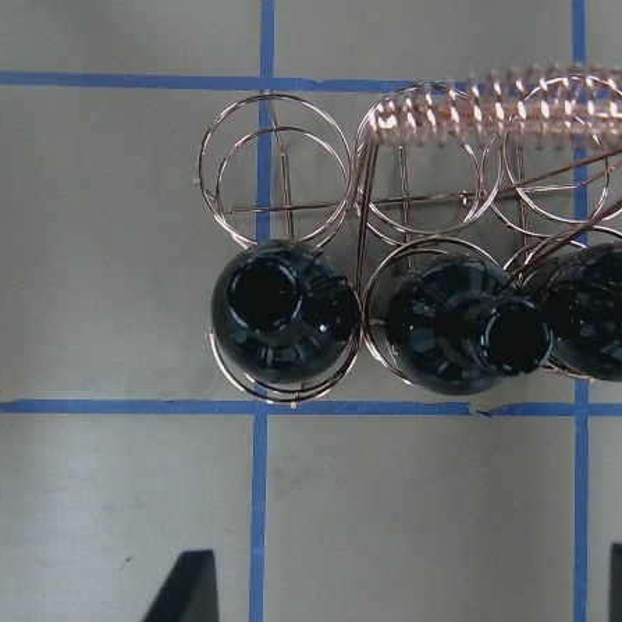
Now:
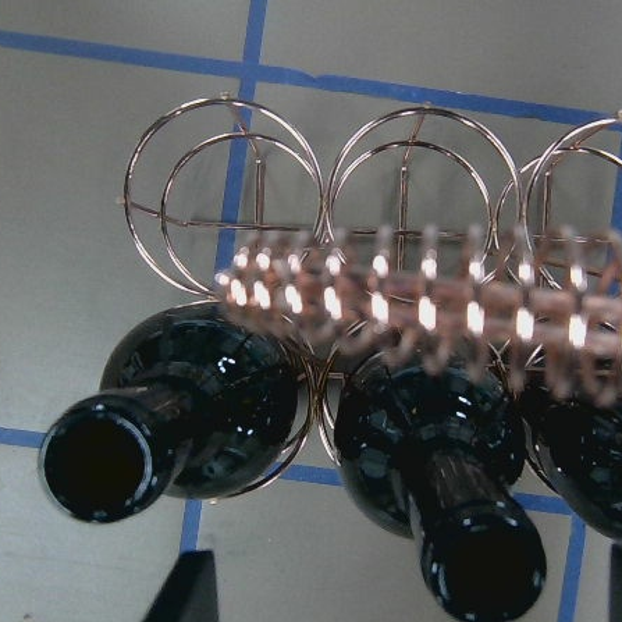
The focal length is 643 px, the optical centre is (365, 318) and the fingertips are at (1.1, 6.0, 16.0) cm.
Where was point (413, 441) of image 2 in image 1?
[448, 311]
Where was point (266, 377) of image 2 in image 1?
[334, 288]
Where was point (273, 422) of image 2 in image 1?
[341, 322]
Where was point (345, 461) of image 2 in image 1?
[399, 346]
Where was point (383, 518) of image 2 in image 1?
[434, 381]
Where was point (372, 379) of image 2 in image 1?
[407, 285]
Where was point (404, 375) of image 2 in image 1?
[430, 273]
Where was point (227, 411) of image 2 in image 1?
[313, 307]
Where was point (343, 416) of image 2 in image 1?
[390, 314]
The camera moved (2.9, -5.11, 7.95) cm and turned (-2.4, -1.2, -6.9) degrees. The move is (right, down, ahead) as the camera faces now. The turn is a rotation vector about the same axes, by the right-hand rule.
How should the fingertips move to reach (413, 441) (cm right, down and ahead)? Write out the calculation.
In image 1: (448, 311)
Lens distortion: small
Corrected for the turn = (448, 311) rotated by (2.4, 1.2, 6.9) degrees = (464, 295)
Disparity in y = 295 - 441 = -146 px
Pixels from centre = 295 - 318 = -23 px
Depth = (focal length · move down - pixels from centre · move ahead) / disparity = (643 · (-5.11) - (-23) · 7.95) / (-146) = (-3285.73 - (-182.85)) / (-146) = -3102.88 / (-146) = 21.3 cm
Right of the camera = (x - centre x) · depth / focal length = (413 - 365) · 21.3 / 643 = 1.6 cm
Down from the camera = (y - centre y) · depth / focal length = (441 - 318) · 21.3 / 643 = 4.1 cm
From the fingertips = (right, down, depth) - fingertips = (1.6, 4.1, 21.3) - (1.1, 6.0, 16.0) = (0.5, -1.9, 5.3) cm
Is that point where the fingertips would close? no
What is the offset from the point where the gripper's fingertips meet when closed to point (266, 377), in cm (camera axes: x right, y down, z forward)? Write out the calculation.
In image 1: (334, 288)
Lens distortion: small
Corrected for the turn = (334, 288) rotated by (2.4, 1.2, 6.9) degrees = (353, 258)
Disparity in y = 258 - 377 = -119 px
Pixels from centre = 258 - 318 = -60 px
Depth = (focal length · move down - pixels from centre · move ahead) / disparity = (643 · (-5.11) - (-60) · 7.95) / (-119) = (-3285.73 - (-477)) / (-119) = -2808.73 / (-119) = 23.6 cm
Right of the camera = (x - centre x) · depth / focal length = (266 - 365) · 23.6 / 643 = -3.6 cm
Down from the camera = (y - centre y) · depth / focal length = (377 - 318) · 23.6 / 643 = 2.2 cm
From the fingertips = (right, down, depth) - fingertips = (-3.6, 2.2, 23.6) - (1.1, 6.0, 16.0) = (-4.7, -3.8, 7.6) cm
Is that point where the fingertips would close? no
